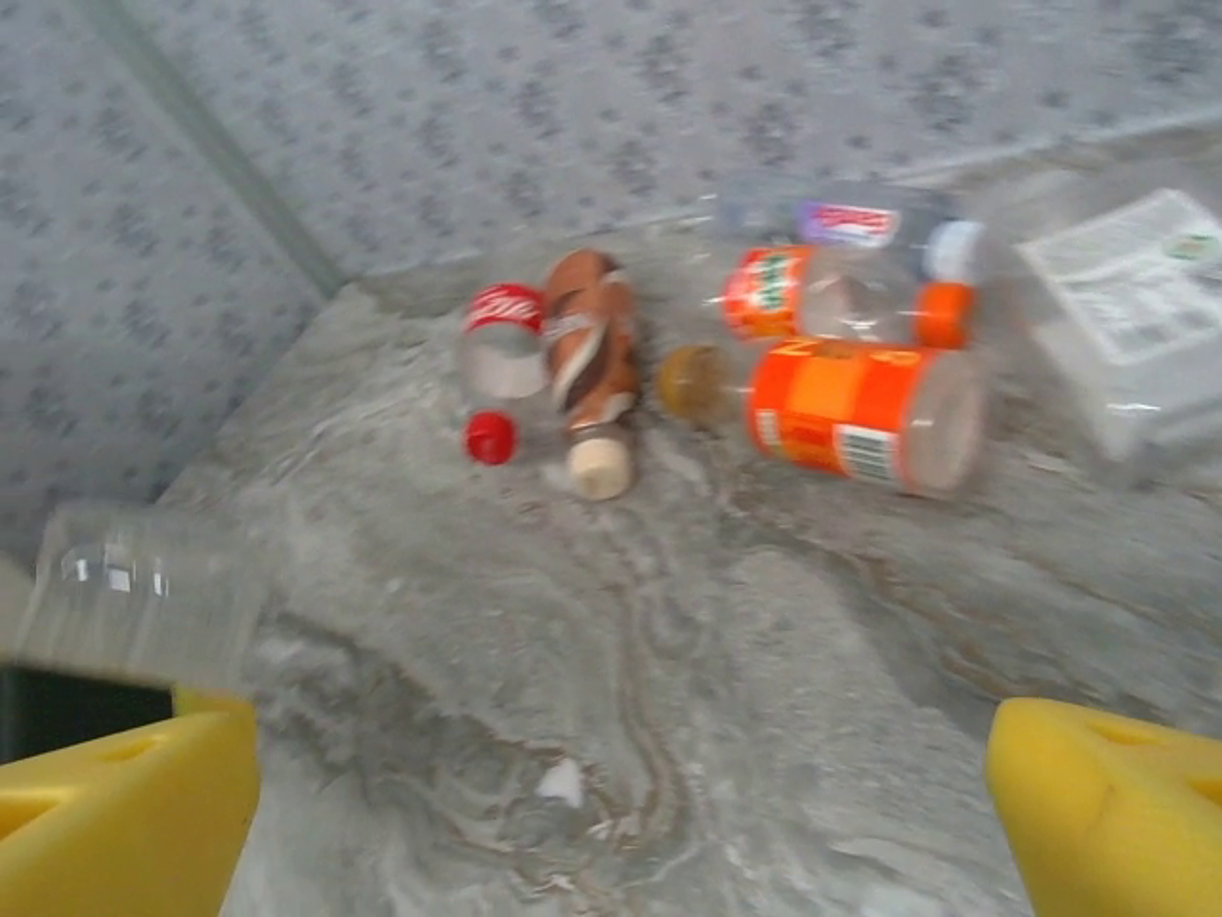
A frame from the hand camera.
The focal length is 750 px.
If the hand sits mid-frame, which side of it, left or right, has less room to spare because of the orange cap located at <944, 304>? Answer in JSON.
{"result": "right"}

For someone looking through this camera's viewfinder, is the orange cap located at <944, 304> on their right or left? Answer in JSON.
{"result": "right"}

